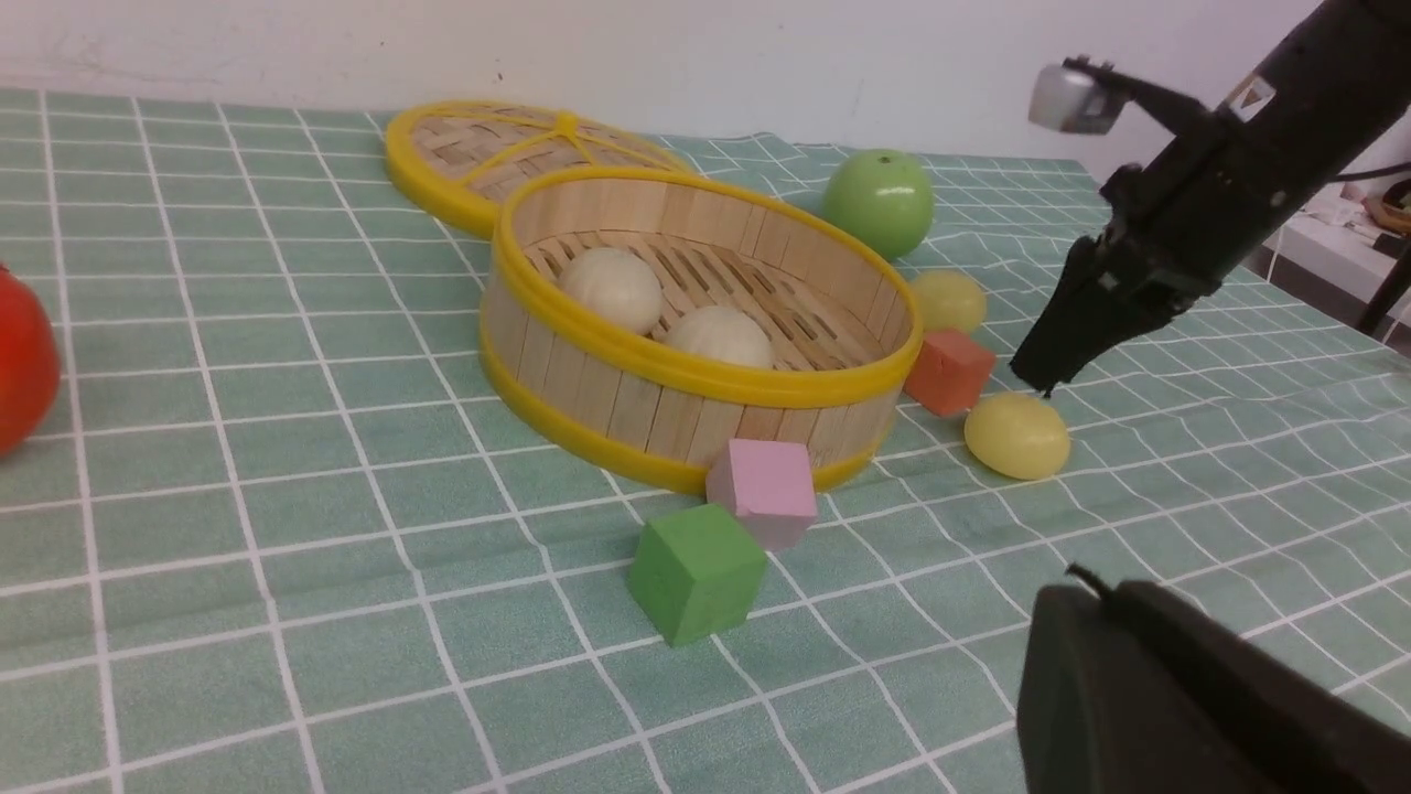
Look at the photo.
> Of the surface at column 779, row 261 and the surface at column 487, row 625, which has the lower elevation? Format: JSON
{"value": "surface at column 487, row 625"}
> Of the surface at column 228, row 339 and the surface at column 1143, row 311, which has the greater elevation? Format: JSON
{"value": "surface at column 1143, row 311"}
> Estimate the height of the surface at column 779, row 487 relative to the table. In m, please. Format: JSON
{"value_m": 0.033}
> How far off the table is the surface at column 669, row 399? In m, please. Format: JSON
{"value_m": 0.044}
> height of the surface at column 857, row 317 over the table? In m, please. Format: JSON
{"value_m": 0.033}
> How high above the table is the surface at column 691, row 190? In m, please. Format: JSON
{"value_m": 0.058}
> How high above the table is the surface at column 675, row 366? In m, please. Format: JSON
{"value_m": 0.059}
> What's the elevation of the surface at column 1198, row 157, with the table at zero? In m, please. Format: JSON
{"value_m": 0.180}
